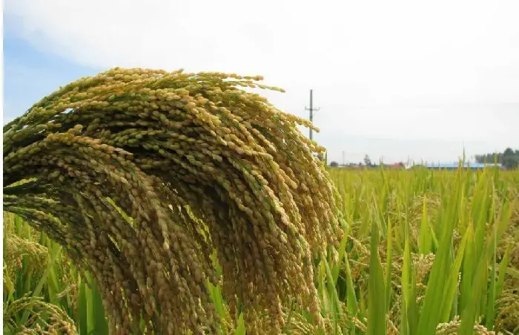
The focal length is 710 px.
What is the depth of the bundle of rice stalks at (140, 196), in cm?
59.0
